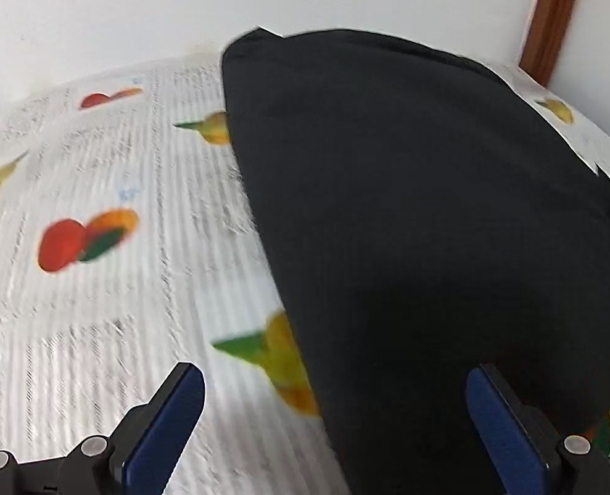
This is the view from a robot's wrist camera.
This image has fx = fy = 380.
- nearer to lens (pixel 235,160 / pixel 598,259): pixel 598,259
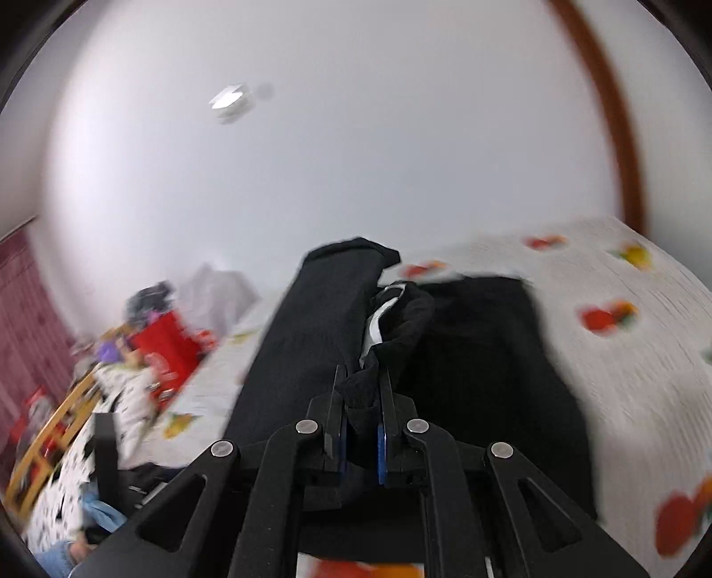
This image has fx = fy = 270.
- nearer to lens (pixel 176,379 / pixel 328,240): pixel 328,240
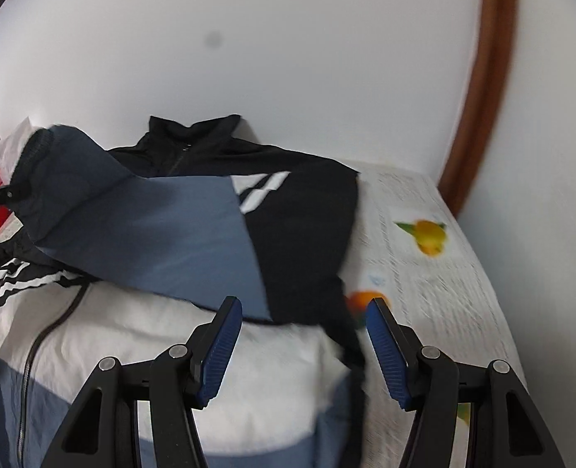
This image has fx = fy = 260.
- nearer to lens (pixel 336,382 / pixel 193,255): pixel 336,382
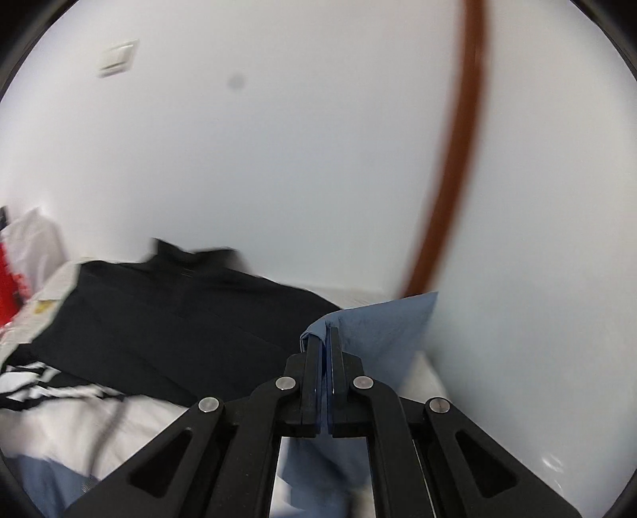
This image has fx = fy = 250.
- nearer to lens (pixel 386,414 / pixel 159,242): pixel 386,414
